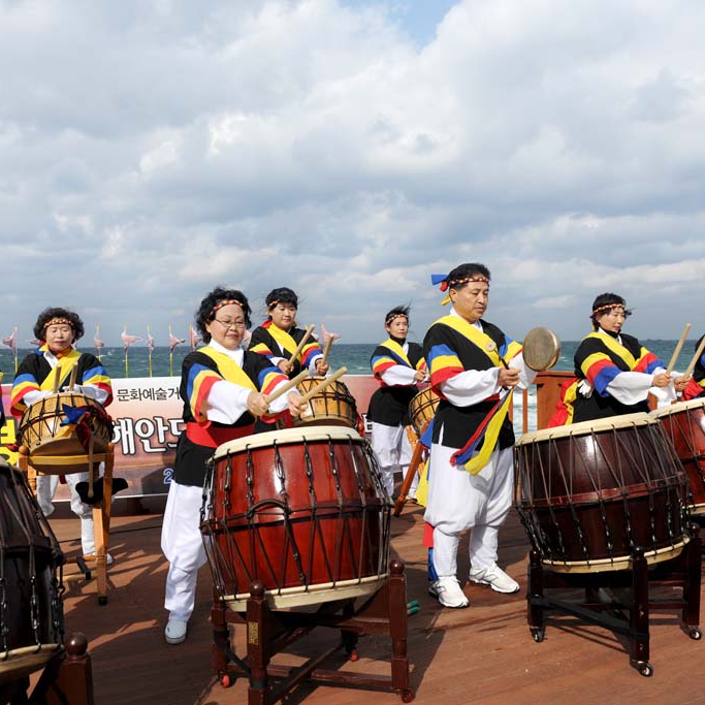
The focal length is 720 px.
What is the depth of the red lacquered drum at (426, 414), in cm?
511.3
